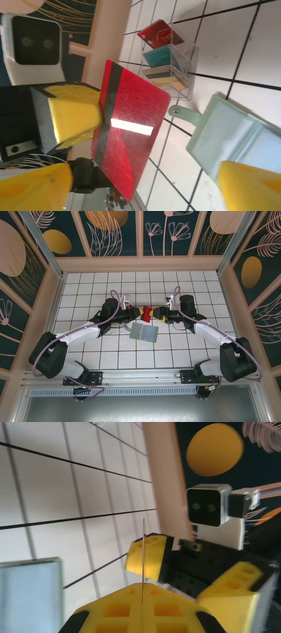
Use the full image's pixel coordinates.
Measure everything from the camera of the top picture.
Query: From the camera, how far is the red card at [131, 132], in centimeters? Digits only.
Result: 10.8
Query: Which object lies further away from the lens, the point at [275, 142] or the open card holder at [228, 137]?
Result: open card holder at [228, 137]
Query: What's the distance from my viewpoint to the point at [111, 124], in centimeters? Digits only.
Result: 12.0
